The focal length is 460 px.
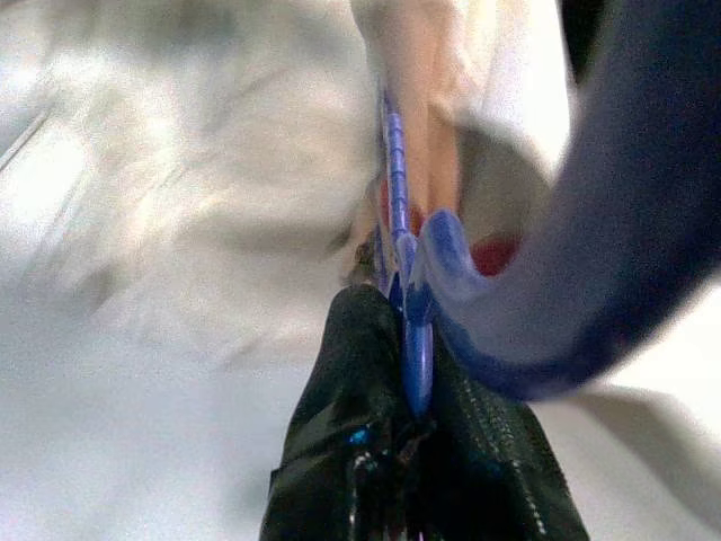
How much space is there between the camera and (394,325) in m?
0.076

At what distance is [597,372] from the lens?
0.057 m

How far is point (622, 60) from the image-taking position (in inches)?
1.99

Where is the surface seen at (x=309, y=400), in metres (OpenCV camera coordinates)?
(-0.007, 0.019, 0.065)

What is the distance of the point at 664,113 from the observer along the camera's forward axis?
0.049 metres

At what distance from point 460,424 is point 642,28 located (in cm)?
5.1

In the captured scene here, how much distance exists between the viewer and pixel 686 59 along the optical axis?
48mm

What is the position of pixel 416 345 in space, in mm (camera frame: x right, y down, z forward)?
(9, 12, 69)

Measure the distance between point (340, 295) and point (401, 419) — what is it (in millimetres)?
30

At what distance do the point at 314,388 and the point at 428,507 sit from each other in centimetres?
2.2

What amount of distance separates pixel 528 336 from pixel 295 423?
3.4cm

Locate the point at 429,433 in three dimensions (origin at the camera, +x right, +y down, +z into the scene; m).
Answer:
(0.010, 0.023, 0.063)

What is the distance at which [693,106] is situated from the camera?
0.048m

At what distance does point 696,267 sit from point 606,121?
0.020 m

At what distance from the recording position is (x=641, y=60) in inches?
1.95

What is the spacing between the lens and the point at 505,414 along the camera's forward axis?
6.1cm

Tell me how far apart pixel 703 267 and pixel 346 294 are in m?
0.053

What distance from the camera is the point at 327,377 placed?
67 mm
